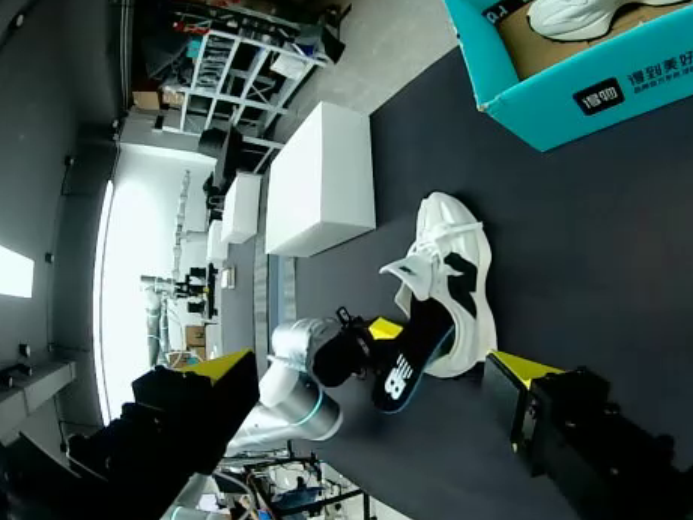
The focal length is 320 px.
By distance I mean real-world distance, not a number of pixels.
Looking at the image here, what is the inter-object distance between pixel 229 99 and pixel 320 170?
3.783 metres

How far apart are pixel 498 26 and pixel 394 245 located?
48.2cm

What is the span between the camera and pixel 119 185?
383.3cm

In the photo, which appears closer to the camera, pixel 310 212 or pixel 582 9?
pixel 582 9

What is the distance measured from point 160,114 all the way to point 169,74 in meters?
1.510

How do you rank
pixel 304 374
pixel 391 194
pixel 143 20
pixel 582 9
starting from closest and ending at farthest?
pixel 582 9 < pixel 304 374 < pixel 391 194 < pixel 143 20

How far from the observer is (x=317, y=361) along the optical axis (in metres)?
0.453

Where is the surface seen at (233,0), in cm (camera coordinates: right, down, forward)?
(-119.9, -253.3, 220.5)

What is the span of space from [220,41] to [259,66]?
64.2cm

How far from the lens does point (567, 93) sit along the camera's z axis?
0.235 metres

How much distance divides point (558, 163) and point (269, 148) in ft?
13.153

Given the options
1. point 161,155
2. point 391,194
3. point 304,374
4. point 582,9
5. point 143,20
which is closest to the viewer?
point 582,9

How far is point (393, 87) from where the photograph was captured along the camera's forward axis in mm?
1957

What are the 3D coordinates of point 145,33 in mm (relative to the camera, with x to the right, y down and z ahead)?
(-2239, -2338, 2203)

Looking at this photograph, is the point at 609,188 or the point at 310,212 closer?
the point at 609,188

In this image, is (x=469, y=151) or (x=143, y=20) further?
(x=143, y=20)

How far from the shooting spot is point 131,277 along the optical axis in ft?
12.399

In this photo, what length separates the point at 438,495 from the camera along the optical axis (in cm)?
46.9

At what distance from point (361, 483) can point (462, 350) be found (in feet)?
1.835

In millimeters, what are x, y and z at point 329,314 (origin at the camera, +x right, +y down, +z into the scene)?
(-46, 151, 862)

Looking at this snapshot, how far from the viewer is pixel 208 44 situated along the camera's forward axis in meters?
2.549

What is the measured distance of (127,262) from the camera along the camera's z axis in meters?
3.776

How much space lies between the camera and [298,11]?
2754 millimetres
